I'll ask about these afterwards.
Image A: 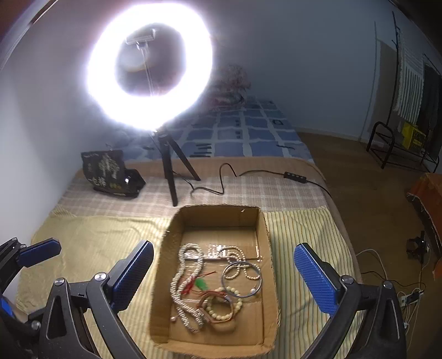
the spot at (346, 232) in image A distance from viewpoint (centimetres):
34.0
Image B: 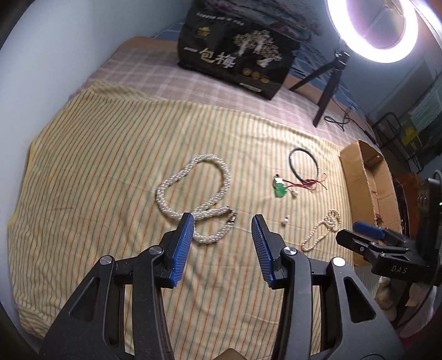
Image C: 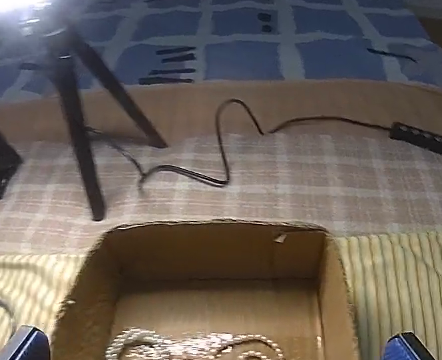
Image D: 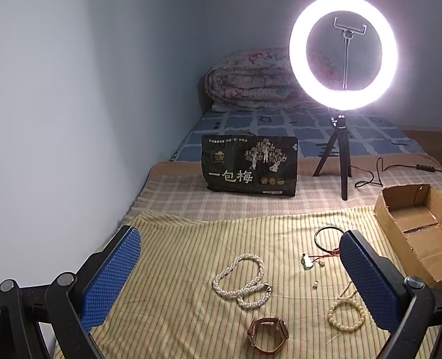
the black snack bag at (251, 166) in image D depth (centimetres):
57.7
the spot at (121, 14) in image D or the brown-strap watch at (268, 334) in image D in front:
brown-strap watch at (268, 334) in image D
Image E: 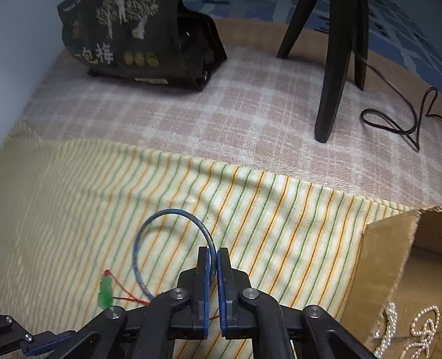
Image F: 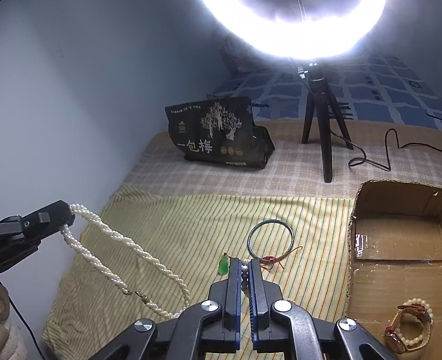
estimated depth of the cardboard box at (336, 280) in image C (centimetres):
25.2
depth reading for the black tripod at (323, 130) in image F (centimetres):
32.4
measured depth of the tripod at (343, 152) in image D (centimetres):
52.7
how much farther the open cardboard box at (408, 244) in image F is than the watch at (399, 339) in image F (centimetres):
8.5
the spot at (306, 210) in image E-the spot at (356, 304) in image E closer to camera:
spot at (356, 304) in image E
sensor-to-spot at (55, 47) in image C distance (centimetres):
32.2
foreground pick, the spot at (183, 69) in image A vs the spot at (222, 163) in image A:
spot at (183, 69) in image A
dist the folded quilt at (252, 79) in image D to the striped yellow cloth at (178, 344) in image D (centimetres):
120.0
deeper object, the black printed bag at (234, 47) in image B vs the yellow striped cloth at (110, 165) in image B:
black printed bag
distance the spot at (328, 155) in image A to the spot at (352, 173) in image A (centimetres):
27.9
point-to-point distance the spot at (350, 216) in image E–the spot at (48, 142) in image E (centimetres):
35.1
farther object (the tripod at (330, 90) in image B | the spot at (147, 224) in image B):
tripod at (330, 90) in image B
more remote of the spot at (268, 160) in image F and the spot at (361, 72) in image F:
spot at (361, 72) in image F
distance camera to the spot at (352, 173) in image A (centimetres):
103.8
